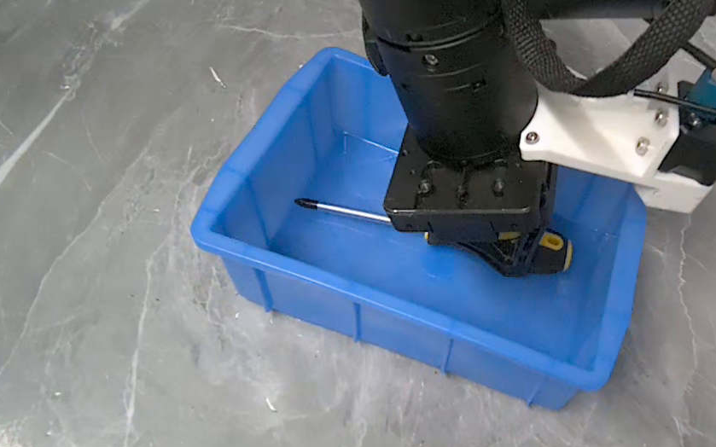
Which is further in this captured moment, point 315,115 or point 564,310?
point 315,115

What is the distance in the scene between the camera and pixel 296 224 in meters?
0.350

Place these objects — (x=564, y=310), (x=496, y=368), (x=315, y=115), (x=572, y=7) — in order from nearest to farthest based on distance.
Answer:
(x=572, y=7)
(x=496, y=368)
(x=564, y=310)
(x=315, y=115)

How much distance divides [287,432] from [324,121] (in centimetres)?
16.3

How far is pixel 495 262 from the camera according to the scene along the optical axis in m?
0.300

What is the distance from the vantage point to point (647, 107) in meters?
0.215

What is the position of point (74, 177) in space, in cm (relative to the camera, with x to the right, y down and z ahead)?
(-14.5, -2.3, 37.6)

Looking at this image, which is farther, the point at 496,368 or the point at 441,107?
the point at 496,368

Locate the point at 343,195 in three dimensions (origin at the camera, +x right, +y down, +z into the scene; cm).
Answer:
(-0.5, -1.5, 36.0)

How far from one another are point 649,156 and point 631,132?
0.039 feet

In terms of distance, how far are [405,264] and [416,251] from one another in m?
0.010

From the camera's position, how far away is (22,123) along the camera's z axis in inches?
15.66

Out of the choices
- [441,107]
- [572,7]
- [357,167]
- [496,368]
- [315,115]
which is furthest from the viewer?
[357,167]

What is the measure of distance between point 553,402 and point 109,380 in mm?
211

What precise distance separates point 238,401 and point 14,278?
0.411ft

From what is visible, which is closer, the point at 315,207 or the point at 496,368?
the point at 496,368

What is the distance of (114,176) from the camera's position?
0.377 meters

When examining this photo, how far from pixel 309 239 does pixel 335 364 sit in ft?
0.234

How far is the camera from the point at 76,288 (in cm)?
34.0

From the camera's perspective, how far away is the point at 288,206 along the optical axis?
34.9 centimetres

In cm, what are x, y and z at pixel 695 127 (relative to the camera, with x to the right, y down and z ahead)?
(13.5, -3.8, 20.8)

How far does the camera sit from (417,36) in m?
0.199

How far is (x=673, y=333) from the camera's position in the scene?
308mm
